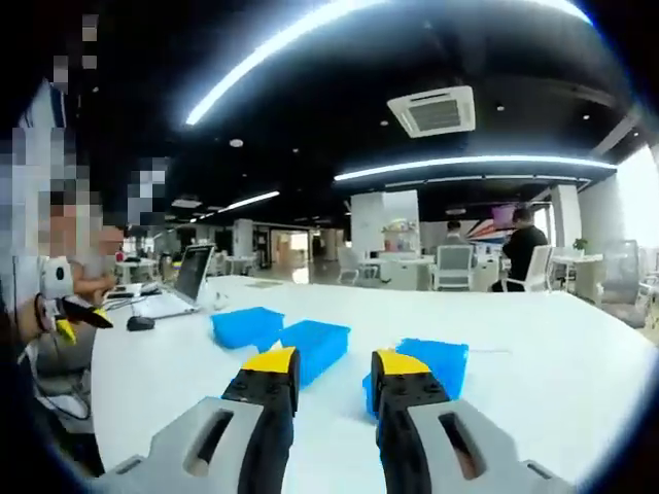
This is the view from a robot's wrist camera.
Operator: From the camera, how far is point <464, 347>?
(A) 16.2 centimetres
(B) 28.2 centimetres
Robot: (B)
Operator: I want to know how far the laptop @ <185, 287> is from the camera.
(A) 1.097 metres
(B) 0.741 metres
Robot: (B)
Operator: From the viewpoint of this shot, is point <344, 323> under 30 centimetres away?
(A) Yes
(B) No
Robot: (B)
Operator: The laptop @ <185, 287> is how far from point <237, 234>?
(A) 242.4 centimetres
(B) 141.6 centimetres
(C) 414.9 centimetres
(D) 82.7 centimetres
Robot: (C)
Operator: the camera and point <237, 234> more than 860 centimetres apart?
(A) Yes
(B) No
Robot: (B)
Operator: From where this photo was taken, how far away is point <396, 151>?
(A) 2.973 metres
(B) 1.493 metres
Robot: (A)
